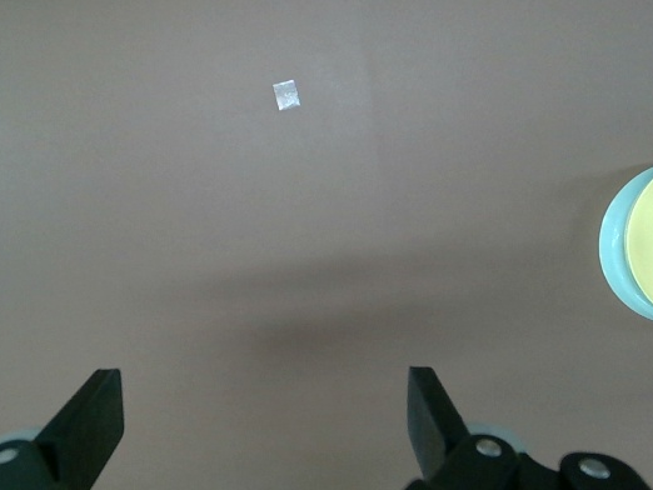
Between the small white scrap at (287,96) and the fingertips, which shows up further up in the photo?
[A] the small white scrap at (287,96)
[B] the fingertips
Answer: A
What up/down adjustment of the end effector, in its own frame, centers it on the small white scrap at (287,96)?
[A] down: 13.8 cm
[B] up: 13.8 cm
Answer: B
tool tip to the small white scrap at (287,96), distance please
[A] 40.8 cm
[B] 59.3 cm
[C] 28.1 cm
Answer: A
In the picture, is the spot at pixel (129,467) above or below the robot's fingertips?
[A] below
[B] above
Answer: A
